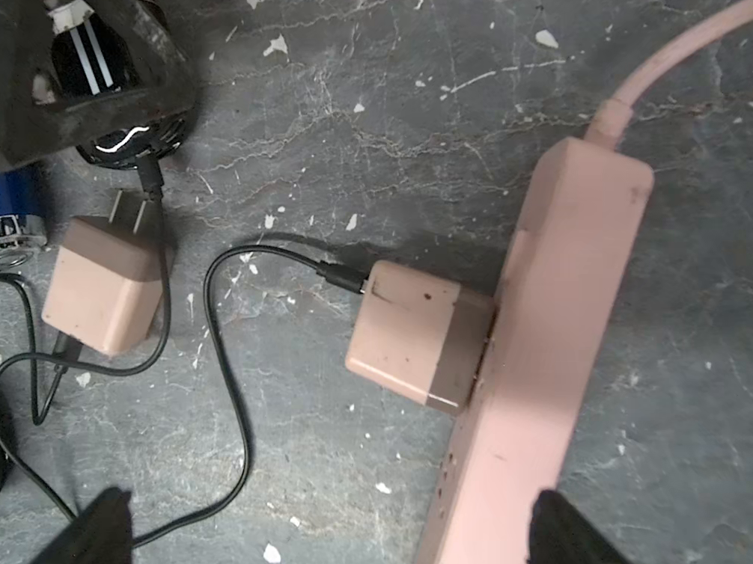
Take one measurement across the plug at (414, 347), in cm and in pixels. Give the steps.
Real span ~ 4.1 cm
Opposite edges: (400, 394), (436, 277)
Span in the image = sqrt((436 - 400)**2 + (394 - 277)**2) = 122 px
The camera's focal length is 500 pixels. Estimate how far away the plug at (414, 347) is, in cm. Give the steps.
Depth = focal length * real span / span in the image = 500 * 4.1 / 122 = 16.8 cm
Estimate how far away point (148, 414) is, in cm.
22.7
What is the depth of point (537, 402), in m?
0.154
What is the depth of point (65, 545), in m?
0.072
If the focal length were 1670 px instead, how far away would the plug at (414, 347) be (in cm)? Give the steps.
Depth = focal length * real span / span in the image = 1670 * 4.1 / 122 = 56.1 cm
